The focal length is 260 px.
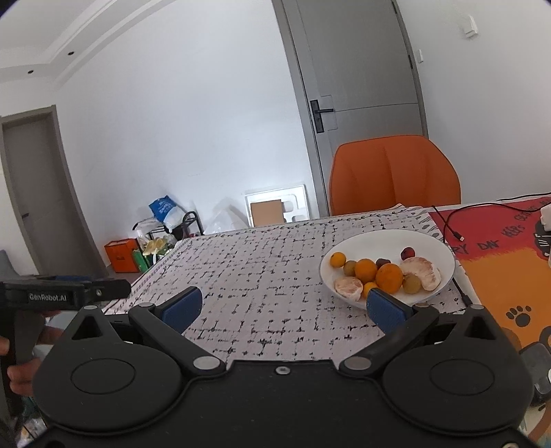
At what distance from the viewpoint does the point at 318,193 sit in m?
1.887

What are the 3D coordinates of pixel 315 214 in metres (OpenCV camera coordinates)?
(0.251, -0.097, 1.954)

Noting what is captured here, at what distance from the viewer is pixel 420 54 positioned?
1.227m

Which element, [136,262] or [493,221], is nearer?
[493,221]

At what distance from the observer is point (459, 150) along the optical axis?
1.141 m

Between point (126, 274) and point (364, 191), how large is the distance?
2.526 metres

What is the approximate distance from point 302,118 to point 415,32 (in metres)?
1.046

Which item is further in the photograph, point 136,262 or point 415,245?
point 136,262

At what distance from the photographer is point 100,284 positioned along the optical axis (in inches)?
7.23

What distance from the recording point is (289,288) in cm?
42.0

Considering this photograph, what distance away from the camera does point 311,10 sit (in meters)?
1.339

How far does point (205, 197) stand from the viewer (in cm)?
207.6

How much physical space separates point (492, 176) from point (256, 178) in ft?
5.189

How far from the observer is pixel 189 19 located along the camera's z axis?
1461 mm

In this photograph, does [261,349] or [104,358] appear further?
[261,349]

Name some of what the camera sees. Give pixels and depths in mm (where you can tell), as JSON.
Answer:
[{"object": "orange chair", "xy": [394, 174], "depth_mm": 852}, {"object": "white bowl", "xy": [435, 243], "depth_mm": 369}, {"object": "black cable", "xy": [446, 225]}]

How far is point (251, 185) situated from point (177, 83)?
106.3 centimetres

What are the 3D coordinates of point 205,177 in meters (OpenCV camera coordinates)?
(-0.629, -0.401, 2.008)
